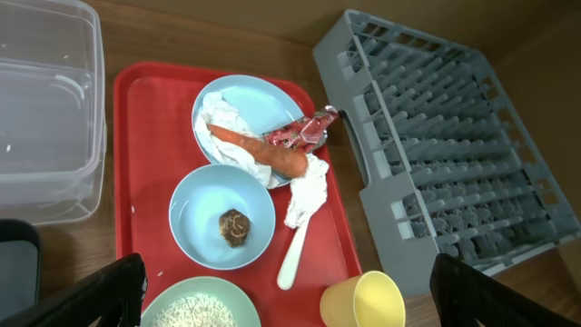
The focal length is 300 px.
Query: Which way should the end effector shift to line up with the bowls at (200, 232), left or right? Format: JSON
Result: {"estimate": "left"}
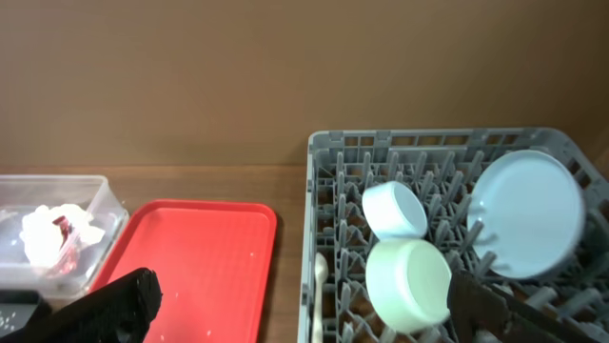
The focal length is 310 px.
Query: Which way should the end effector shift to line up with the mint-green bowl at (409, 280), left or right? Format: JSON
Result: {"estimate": "right"}
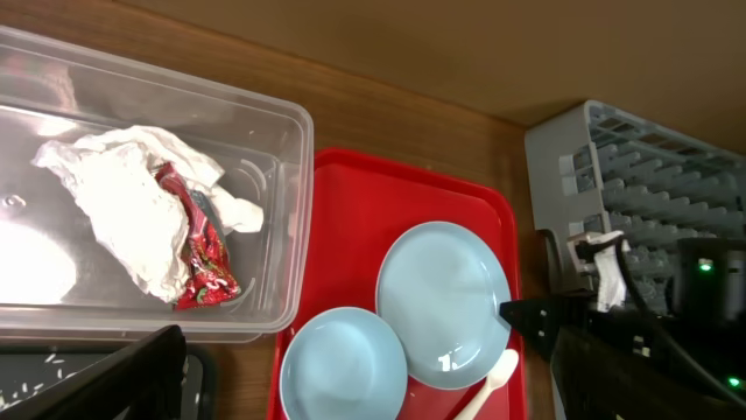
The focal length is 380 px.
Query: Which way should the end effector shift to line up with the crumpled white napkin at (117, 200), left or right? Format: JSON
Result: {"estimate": "left"}
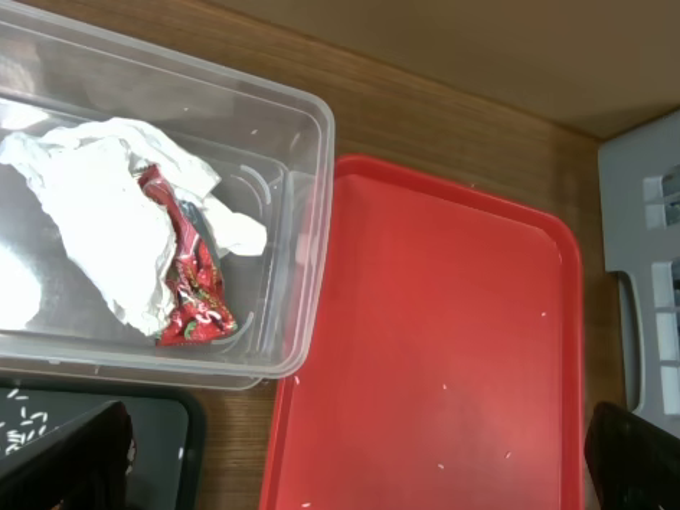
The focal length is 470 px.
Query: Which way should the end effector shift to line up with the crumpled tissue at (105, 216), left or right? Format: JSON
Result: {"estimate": "left"}
